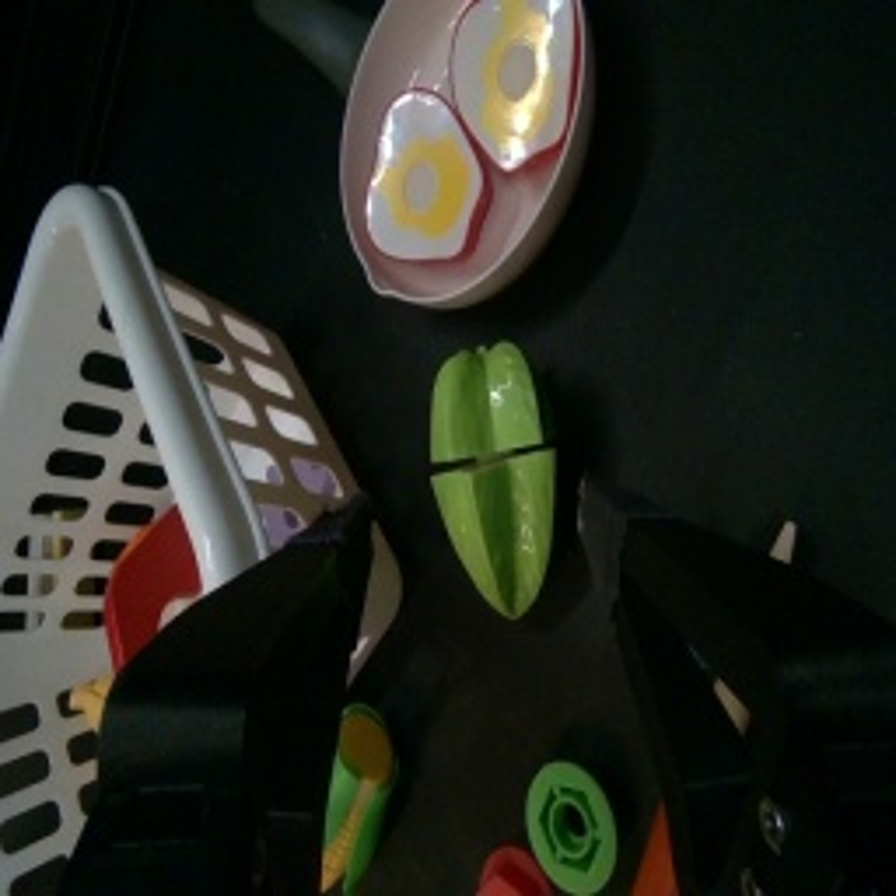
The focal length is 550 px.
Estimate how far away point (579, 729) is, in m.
0.216
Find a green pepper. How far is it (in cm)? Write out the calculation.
Location: (495, 474)
Edge pixels: (432, 479), (554, 479)
Size in the image = 554 − 432 = 122 px
Real size ≈ 4.7 cm
Depth = focal length × real size ÷ size in the image = 550 × 4.7 ÷ 122 = 21.2 cm
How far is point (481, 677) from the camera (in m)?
0.244
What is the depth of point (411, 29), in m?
0.256
